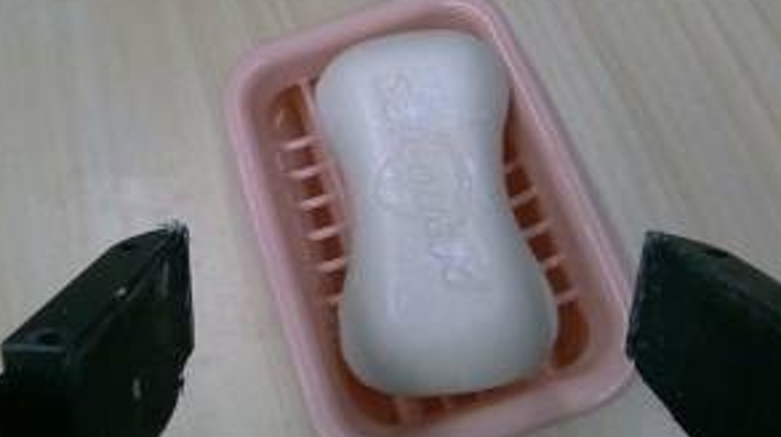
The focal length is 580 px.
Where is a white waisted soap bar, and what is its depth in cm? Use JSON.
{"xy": [446, 307], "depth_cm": 12.6}
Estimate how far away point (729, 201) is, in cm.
17.0
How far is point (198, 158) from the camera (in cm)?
19.4
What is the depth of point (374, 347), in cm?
13.0
